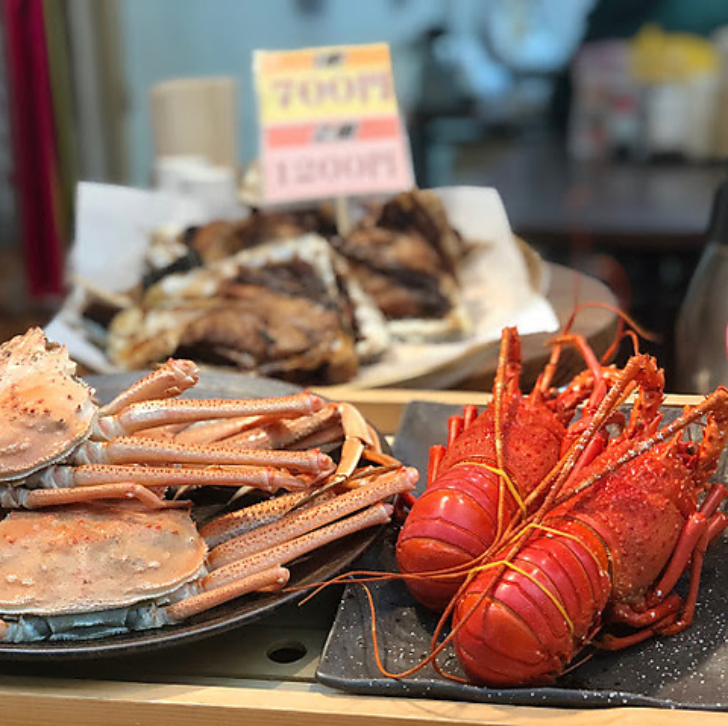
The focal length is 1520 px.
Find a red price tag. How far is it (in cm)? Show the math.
Pixel: (329, 123)
Edges: (293, 52), (366, 193)
Size in the image = √((366 - 293)² + (193 - 52)²) = 159 px
True size ≈ 12.2 cm
Distance = focal length × true size / size in the image = 1520 × 12.2 / 159 = 116.6 cm
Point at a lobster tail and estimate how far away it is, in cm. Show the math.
Pixel: (533, 608)
Edges: (469, 676), (598, 538)
Size in the image = √((598 - 469)² + (676 - 538)²) = 189 px
True size ≈ 9.2 cm
Distance = focal length × true size / size in the image = 1520 × 9.2 / 189 = 74.0 cm
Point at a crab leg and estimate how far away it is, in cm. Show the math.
Pixel: (172, 476)
Edges: (41, 476), (311, 479)
Size in the image = √((311 - 41)² + (479 - 476)²) = 270 px
True size ≈ 14.3 cm
Distance = focal length × true size / size in the image = 1520 × 14.3 / 270 = 80.5 cm
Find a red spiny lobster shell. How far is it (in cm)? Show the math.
Pixel: (575, 570)
Edges: (466, 670), (690, 458)
Size in the image = √((690 - 466)² + (670 - 458)²) = 308 px
True size ≈ 15.5 cm
Distance = focal length × true size / size in the image = 1520 × 15.5 / 308 = 76.5 cm
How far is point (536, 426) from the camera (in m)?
0.876
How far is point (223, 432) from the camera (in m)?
0.881
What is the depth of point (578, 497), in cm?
80.1
